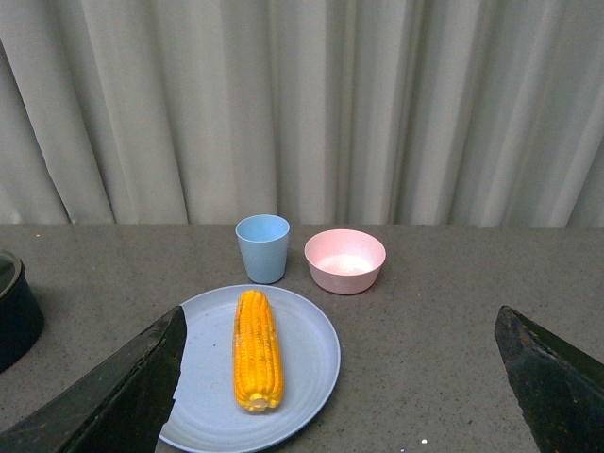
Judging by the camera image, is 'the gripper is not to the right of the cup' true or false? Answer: false
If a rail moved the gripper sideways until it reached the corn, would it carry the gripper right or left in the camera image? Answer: left
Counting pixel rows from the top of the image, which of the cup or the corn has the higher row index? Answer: the corn
